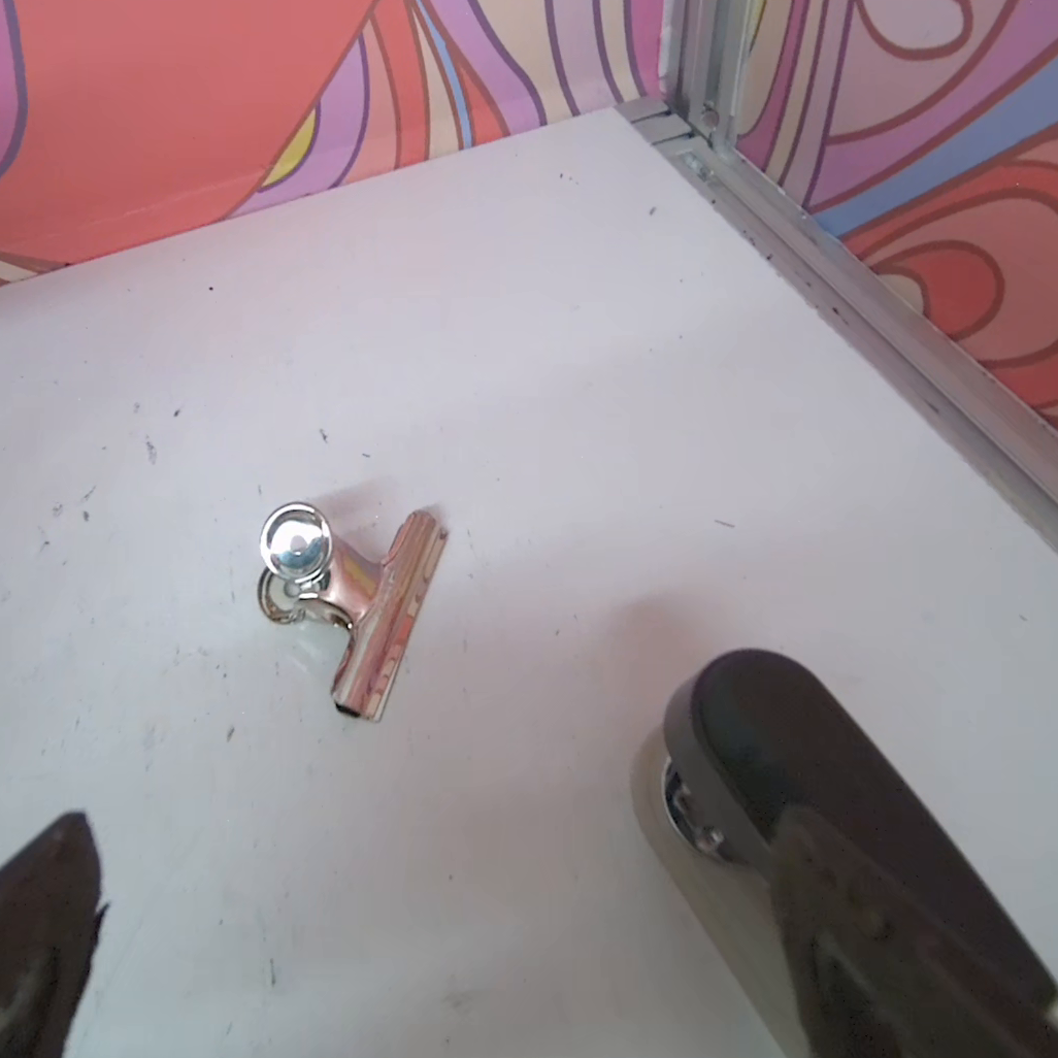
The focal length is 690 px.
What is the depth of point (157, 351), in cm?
33.0
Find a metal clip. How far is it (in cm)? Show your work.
Pixel: (319, 581)
Endpoints: (265, 569), (413, 622)
Size in the image = √((413 - 265)² + (622 - 569)²) = 157 px
Real size ≈ 4.9 cm
Depth = focal length × real size / size in the image = 690 × 4.9 / 157 = 21.5 cm
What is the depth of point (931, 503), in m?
0.226
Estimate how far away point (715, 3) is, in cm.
39.5
